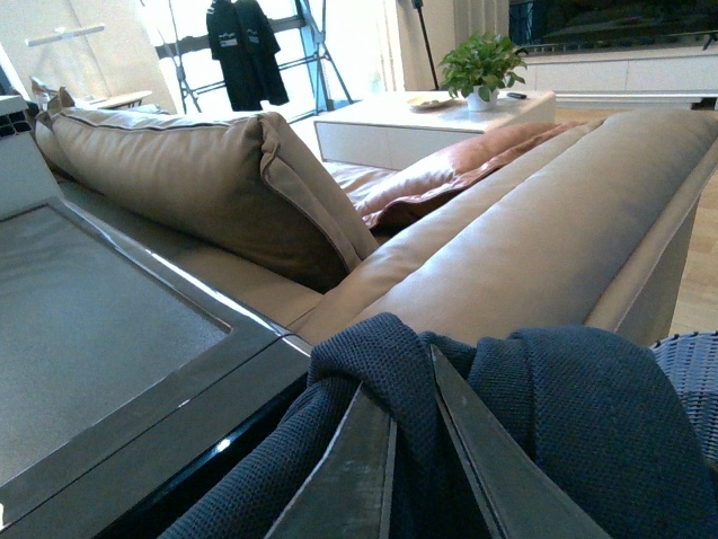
From the viewpoint of this photo, the point at (228, 452) is 17.5cm away.
From where the picture was taken, the tan sofa @ (528, 248) is about 50.9cm away.
The photo places the point at (40, 509) at a depth of 15.7cm.
The point at (419, 223) and the tan sofa @ (528, 248) sit about 18.6cm from each other.
The z-distance from the camera to the point at (55, 305) is 30.9cm.
